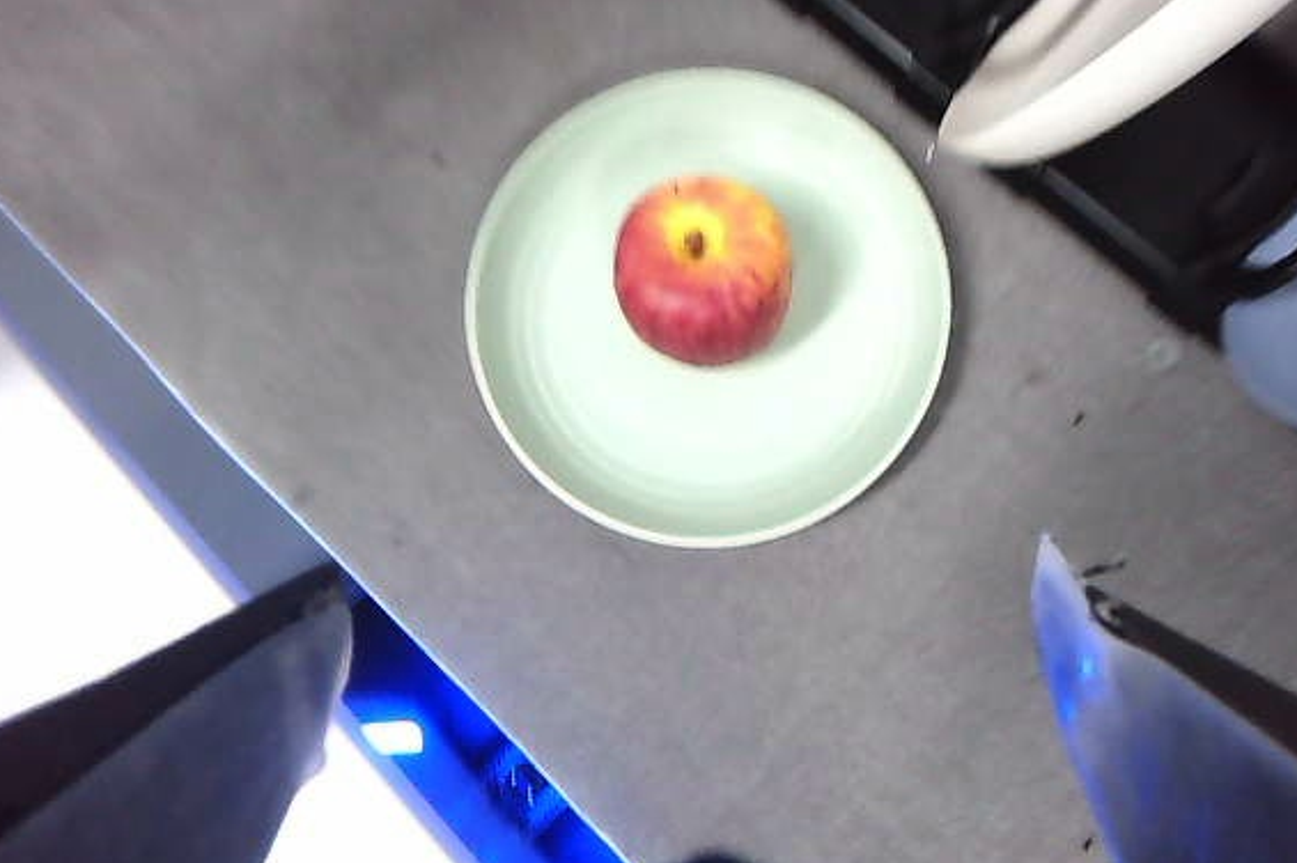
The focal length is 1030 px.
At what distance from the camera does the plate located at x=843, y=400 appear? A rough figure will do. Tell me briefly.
Around 43 cm.
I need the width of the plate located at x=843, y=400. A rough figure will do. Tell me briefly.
Around 20 cm across.
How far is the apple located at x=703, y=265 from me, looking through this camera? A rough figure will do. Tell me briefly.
Roughly 38 cm.
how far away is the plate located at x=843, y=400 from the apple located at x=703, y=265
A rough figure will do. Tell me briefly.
That's roughly 9 cm.
